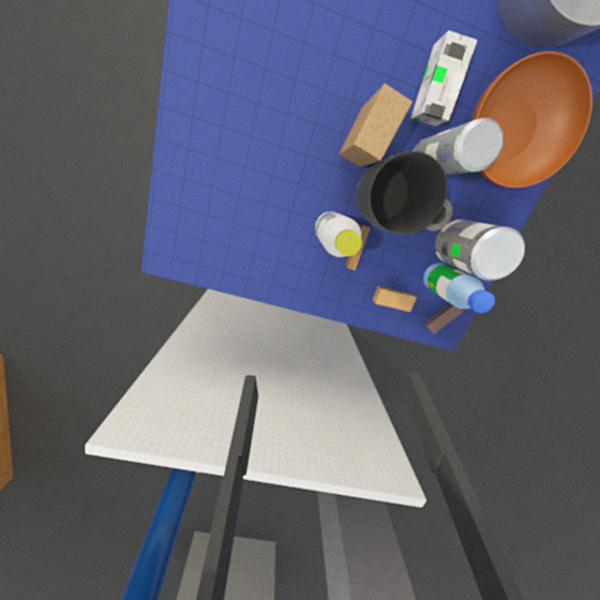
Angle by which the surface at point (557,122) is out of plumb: 54°
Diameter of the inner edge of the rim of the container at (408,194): 9.6 cm
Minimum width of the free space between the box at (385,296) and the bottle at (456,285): 2.7 cm
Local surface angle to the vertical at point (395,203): 89°
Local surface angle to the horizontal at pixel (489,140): 0°
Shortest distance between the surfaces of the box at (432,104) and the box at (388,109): 4.1 cm
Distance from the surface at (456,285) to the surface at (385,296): 11.6 cm
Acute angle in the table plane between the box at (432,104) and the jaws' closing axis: 76°
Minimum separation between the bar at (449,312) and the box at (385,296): 5.0 cm
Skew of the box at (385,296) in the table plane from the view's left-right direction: 15°
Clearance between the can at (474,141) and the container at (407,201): 0.8 cm
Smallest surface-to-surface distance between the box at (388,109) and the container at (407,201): 0.5 cm
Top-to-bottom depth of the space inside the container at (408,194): 10.4 cm
